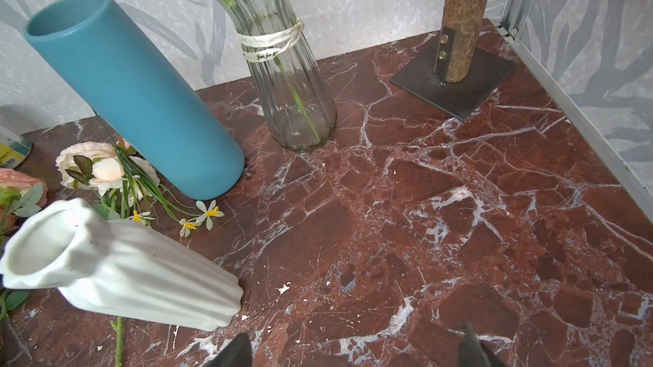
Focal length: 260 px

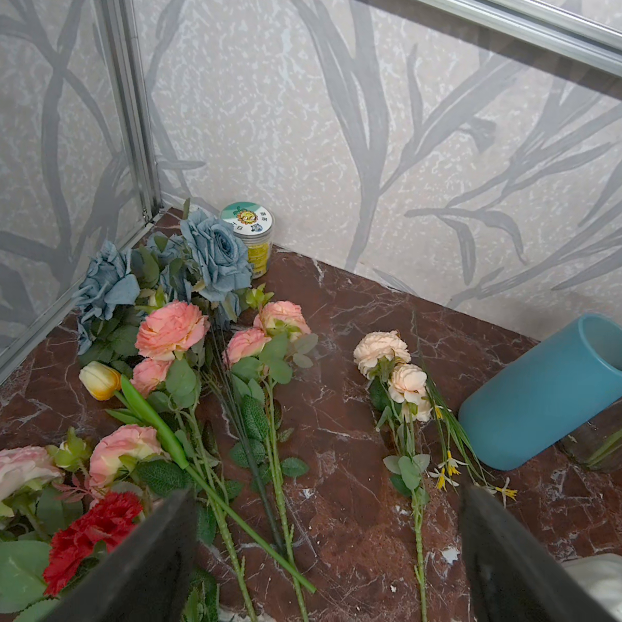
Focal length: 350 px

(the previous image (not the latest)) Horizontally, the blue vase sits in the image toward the left.
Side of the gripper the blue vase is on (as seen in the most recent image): right
